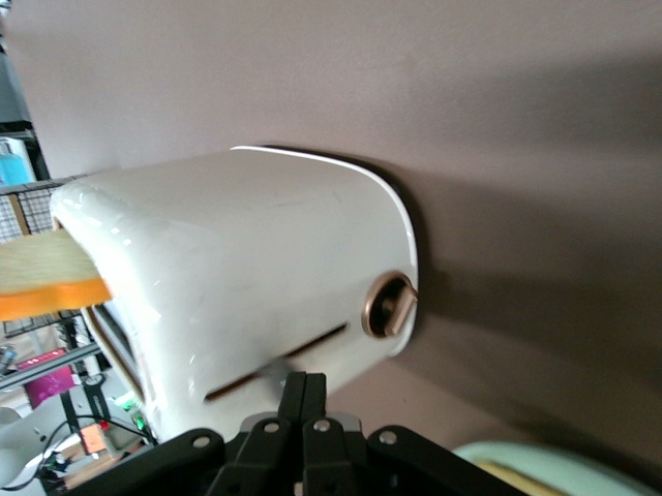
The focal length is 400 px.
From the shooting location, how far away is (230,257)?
166mm

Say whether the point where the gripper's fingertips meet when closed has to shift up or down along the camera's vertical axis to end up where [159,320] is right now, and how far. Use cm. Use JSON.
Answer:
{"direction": "up", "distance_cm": 2.6}

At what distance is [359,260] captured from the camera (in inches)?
8.00

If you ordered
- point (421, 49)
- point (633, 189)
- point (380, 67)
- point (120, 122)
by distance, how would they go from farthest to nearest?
1. point (120, 122)
2. point (380, 67)
3. point (421, 49)
4. point (633, 189)

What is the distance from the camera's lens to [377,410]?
0.33 meters

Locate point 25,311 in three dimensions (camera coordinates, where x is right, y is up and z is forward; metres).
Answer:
(-0.144, -0.029, 0.183)

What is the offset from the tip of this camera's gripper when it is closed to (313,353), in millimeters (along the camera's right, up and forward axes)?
(-1, 2, 39)

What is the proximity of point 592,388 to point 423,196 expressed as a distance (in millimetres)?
130

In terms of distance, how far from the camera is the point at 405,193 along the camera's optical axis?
0.795 feet

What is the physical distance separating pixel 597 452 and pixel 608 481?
0.01 m

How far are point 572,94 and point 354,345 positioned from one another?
0.15 metres

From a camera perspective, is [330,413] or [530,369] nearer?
[330,413]

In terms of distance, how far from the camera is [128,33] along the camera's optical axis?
1.625ft

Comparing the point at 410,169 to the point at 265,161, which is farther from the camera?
the point at 265,161

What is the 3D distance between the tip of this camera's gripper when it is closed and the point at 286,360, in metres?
0.03

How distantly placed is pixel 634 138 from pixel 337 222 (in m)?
0.13

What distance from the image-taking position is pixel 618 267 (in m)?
0.17

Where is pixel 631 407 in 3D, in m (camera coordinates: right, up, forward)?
(0.136, -0.073, 0.181)

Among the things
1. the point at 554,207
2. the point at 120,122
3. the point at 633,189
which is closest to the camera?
the point at 633,189

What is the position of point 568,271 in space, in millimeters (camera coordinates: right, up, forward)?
(109, -10, 185)

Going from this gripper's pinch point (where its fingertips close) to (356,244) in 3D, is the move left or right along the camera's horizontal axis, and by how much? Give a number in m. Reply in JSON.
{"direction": "right", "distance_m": 0.020}

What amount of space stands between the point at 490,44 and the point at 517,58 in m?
0.01

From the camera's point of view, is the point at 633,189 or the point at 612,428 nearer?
the point at 633,189

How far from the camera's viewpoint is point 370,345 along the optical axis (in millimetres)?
226

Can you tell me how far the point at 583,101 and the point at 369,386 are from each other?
0.25m

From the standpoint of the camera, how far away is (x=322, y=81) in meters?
0.27

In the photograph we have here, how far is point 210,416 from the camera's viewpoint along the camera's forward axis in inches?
6.43
